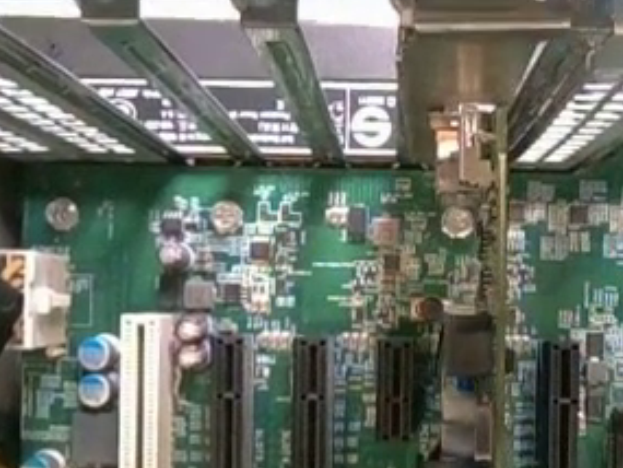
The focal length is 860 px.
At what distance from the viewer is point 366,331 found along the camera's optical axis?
0.717 feet

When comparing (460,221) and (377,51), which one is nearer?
(377,51)

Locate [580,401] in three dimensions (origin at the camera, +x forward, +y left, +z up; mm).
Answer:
(201, -65, -40)

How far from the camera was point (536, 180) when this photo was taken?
0.714ft

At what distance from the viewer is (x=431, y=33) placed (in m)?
0.11

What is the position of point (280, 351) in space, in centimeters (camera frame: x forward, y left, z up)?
(22.0, 0.7, -3.0)

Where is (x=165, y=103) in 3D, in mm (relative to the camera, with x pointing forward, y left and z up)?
(167, 27, 24)

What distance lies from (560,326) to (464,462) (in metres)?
0.08

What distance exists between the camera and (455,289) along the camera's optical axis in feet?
0.71

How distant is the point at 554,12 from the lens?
0.360 feet

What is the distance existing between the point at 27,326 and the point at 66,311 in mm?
20

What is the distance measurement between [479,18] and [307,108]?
0.195ft

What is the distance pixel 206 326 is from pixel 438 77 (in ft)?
0.36

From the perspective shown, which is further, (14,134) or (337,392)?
(337,392)

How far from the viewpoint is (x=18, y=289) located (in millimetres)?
186

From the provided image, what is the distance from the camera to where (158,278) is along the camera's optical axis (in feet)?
0.74

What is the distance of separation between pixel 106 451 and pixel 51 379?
23mm

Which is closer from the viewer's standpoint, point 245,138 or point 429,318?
point 245,138

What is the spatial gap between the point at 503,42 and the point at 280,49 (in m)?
0.03

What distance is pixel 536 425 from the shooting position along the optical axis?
0.21 m

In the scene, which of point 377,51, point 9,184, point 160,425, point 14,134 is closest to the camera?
point 377,51

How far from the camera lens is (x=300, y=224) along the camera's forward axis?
223mm

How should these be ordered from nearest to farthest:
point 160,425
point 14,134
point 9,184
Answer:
point 14,134 < point 160,425 < point 9,184
